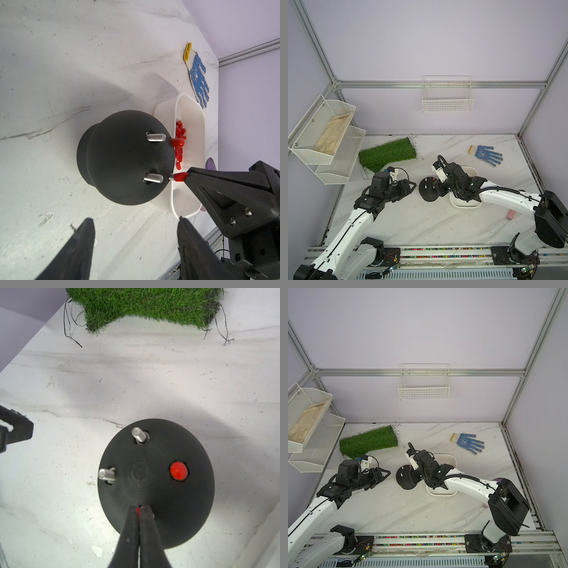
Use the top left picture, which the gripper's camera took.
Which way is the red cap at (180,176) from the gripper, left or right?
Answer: right
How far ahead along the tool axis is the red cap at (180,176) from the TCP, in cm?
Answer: 8.1
